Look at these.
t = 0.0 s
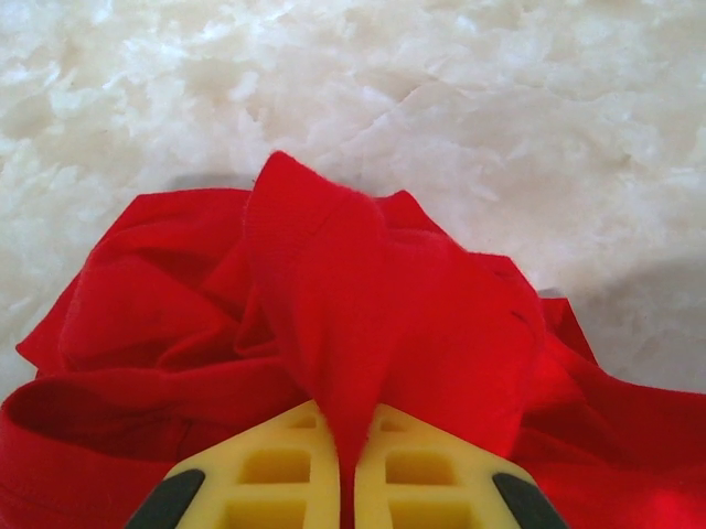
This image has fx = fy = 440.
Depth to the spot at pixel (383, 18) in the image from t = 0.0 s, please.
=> 30.4 centimetres.
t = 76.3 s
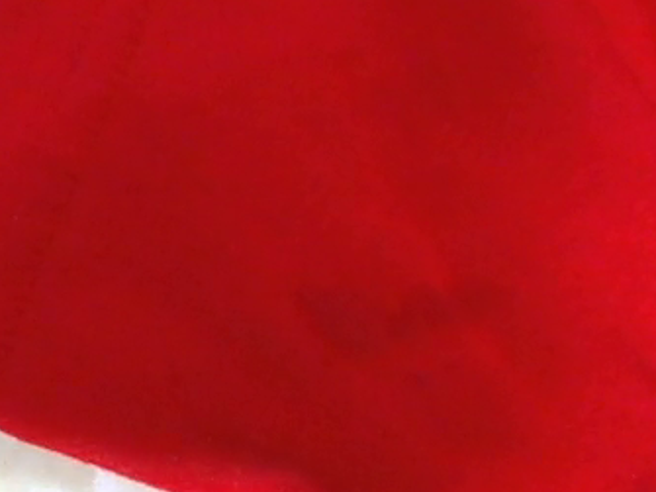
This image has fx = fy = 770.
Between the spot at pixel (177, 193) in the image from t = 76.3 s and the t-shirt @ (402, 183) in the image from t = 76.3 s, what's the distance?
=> 3.7 centimetres.
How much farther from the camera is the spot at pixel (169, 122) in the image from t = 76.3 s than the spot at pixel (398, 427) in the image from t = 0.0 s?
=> 4.1 centimetres.
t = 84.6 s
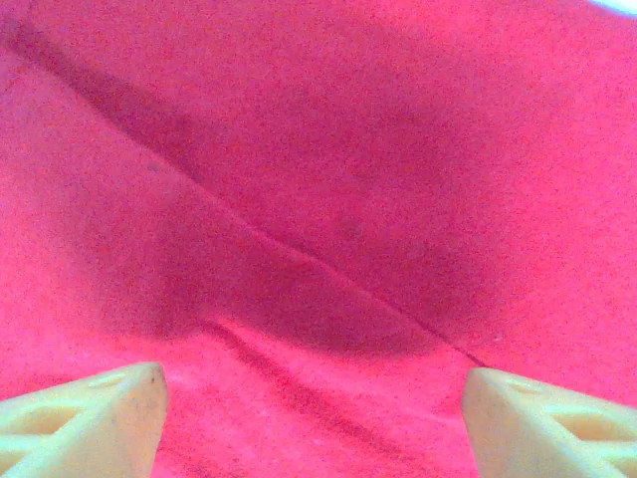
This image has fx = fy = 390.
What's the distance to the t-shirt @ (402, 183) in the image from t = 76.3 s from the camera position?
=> 13.1 centimetres.
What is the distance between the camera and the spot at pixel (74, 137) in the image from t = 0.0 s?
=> 29.2 centimetres.
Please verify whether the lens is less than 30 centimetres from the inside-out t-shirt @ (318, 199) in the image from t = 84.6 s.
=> Yes.
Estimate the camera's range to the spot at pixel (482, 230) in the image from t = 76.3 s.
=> 13.4 centimetres.
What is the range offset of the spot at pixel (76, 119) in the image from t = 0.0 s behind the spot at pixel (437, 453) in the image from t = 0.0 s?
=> 22.5 centimetres.
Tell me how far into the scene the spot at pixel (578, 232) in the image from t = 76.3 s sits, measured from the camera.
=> 13.7 centimetres.
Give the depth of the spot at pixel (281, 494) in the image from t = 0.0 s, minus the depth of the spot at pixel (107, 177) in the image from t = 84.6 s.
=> -6.3 centimetres.
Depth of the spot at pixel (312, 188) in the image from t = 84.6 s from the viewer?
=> 12.2 centimetres.
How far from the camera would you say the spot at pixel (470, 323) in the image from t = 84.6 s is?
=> 12.3 centimetres.
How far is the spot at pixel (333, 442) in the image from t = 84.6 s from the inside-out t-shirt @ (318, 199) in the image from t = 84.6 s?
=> 7.7 centimetres.
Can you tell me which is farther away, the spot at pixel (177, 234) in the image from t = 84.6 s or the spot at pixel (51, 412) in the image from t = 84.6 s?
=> The spot at pixel (177, 234) in the image from t = 84.6 s.
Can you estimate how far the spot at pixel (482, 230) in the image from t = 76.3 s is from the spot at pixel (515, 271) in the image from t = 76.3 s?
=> 0.9 centimetres.
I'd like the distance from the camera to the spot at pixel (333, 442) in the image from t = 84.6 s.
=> 12.3 centimetres.
